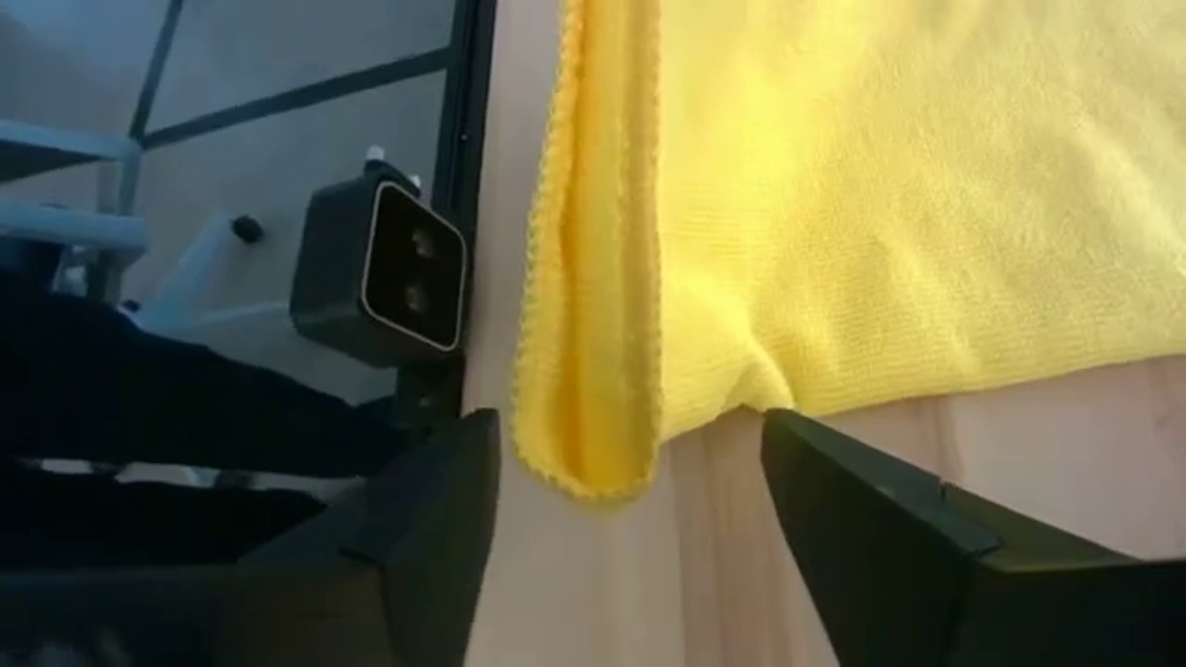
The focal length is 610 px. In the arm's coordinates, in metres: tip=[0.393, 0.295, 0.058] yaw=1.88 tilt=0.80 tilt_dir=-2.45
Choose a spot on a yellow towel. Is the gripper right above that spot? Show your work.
Yellow towel: pixel (858, 219)
Spot straight below the gripper: (712, 477)
Gap right in the image: about 0.048 m
Gap up in the image: about 0.071 m
Image right, in the arm's axes = (cos(yaw), sin(yaw)) = (cos(1.88), sin(1.88)) = (-0.304, 0.953)
Image up, in the arm's axes = (-sin(yaw), cos(yaw)) = (-0.953, -0.304)
Move = gap right * image right + gap up * image up = 0.048 * (-0.304, 0.953) + 0.071 * (-0.953, -0.304) = (-0.082, 0.024) m
Goal = tip + move = (0.393, 0.295) + (-0.082, 0.024) = (0.311, 0.319) m
Distance to move = sqrt((-0.082)^2 + 0.024^2) = 0.085 m
Lined up (within 0.02 m)? 0.085 >= 0.02, so no
